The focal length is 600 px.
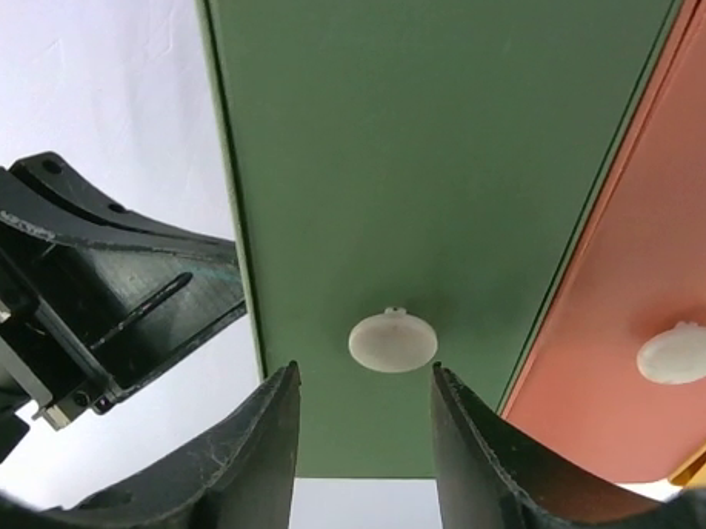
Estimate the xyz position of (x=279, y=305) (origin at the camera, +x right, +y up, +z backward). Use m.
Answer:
(-0.017, -0.010, -0.143)

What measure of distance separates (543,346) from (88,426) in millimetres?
664

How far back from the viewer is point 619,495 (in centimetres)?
6.9

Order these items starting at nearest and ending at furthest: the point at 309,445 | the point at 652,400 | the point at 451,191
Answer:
the point at 451,191
the point at 652,400
the point at 309,445

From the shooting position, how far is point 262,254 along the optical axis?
0.131 metres

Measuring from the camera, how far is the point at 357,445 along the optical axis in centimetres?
19.2

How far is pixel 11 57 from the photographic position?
0.505 metres

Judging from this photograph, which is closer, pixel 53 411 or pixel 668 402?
pixel 668 402

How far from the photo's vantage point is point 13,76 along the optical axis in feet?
1.677

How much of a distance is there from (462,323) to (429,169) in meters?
0.047

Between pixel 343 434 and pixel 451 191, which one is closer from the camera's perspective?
pixel 451 191

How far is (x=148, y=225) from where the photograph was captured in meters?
0.239

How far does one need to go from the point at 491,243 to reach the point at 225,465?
7.0 cm

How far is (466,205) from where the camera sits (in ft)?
0.384

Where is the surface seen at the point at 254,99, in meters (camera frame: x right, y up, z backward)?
(-0.016, 0.028, -0.103)

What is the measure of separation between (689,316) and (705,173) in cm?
4.6

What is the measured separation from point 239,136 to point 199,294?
0.130 m

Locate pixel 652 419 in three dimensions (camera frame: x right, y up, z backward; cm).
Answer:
(9.2, -4.7, -17.9)

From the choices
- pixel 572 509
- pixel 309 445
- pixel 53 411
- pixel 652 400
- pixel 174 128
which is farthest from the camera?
pixel 174 128

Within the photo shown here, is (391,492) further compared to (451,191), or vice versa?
(391,492)

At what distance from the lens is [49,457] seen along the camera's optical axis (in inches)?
28.28

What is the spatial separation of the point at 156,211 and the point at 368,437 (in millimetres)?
434

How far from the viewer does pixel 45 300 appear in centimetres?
22.5
